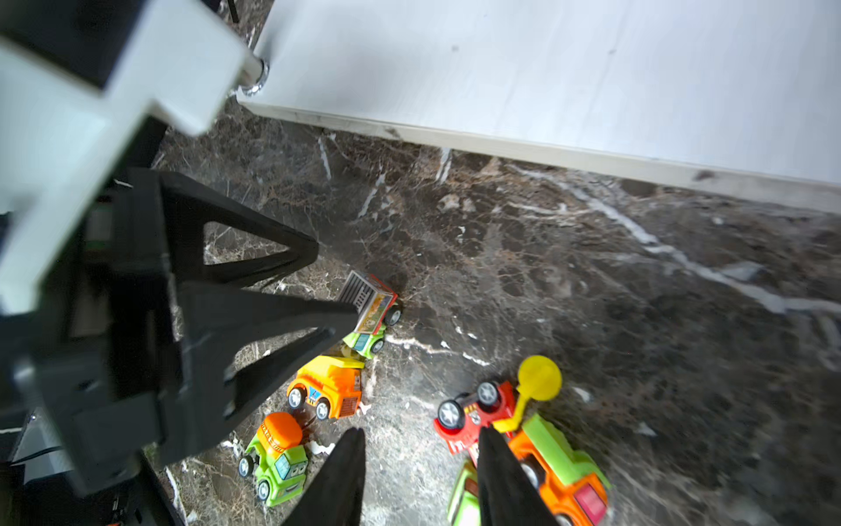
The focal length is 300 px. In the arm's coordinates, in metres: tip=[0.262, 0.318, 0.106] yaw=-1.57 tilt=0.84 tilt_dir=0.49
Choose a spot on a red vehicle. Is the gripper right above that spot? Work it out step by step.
Red vehicle: at (468, 413)
Where the gripper would land: (477, 407)
Offset right in the picture ≈ -0.004 m
Offset up in the picture ≈ -0.003 m
Picture right, in the arm's axes = (cos(yaw), sin(yaw)) = (cos(-1.57), sin(-1.57)) = (0.001, -1.000)
Picture up, in the arm's axes = (-sin(yaw), cos(yaw)) = (1.000, 0.001)
Move = offset right × picture right + offset up × picture up = -0.004 × (0.001, -1.000) + (-0.003) × (1.000, 0.001) = (-0.003, 0.004) m
New position = tip + move = (0.262, 0.318) + (-0.003, 0.004) = (0.259, 0.322) m
Distance to move = √((-0.003)² + 0.004²) = 0.005 m
Lined up (within 0.02 m)? 0.005 < 0.02, so yes
